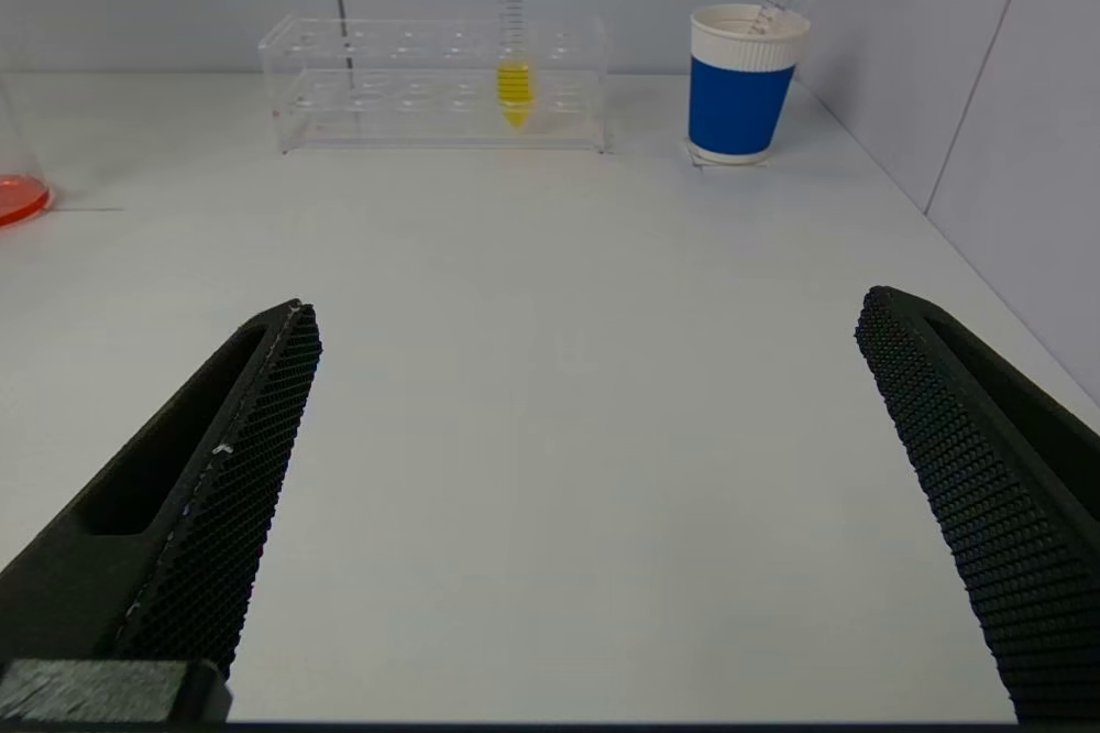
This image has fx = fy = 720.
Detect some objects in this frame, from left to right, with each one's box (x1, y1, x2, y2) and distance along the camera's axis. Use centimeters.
clear test tube rack: [258, 15, 608, 153]; 54.4 cm
blue paper cup: [689, 4, 810, 164]; 46.0 cm

